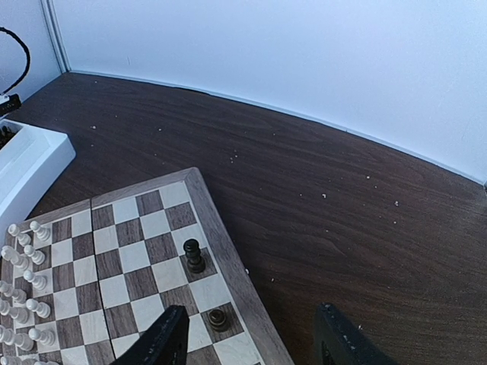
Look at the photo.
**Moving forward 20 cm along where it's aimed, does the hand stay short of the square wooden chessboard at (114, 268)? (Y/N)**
N

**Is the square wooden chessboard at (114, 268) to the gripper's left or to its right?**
left

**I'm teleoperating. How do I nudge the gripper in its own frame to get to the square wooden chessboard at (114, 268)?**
left by 13.5 cm; down by 8.4 cm; forward by 10.9 cm

